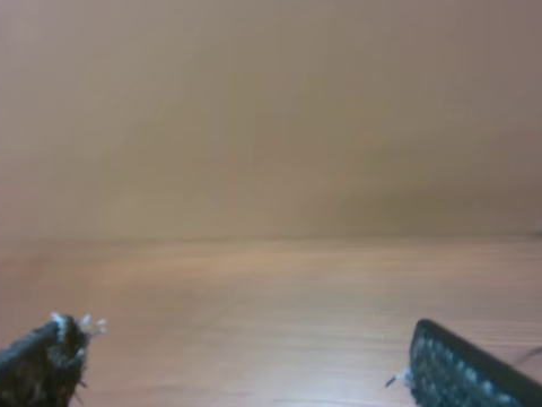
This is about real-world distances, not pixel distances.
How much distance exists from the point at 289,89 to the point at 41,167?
19.07 inches

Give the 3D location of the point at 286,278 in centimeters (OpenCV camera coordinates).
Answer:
(2.4, 12.2, 60.0)

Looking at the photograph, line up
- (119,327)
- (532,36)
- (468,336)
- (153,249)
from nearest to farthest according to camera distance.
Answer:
(532,36) < (468,336) < (119,327) < (153,249)

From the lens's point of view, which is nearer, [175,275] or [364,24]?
[364,24]

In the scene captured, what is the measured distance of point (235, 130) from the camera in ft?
1.67

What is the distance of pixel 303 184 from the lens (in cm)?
57.1

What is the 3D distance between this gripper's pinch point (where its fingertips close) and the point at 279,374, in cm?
45.8

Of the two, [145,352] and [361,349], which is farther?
[145,352]

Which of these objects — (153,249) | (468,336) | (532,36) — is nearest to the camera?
(532,36)

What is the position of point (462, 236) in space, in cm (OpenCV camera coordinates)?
(29.5, 5.2, 58.0)

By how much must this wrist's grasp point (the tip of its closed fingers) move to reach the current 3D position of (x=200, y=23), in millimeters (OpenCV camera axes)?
(-73, -233, 303)

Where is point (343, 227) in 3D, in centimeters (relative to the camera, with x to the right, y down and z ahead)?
(12.3, 4.2, 63.3)

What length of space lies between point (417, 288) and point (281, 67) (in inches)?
14.36

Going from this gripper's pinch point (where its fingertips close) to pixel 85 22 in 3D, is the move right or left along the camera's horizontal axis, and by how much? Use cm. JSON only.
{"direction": "left", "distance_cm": 21.3}

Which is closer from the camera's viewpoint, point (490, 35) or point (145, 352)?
point (490, 35)

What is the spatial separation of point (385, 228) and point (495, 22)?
341 millimetres

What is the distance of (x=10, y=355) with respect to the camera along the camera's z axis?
0.07m

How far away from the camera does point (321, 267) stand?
1.969 ft

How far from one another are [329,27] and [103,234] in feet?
2.04

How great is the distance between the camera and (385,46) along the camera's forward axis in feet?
1.27

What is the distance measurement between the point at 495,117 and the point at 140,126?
0.46 meters

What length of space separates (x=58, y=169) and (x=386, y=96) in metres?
0.56

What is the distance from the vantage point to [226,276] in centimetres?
62.9

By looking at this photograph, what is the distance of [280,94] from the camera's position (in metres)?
0.45

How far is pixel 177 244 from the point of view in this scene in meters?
0.70

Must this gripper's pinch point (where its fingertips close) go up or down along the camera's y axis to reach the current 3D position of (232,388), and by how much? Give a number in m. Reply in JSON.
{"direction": "down", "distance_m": 0.224}

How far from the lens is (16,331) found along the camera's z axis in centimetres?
65.1
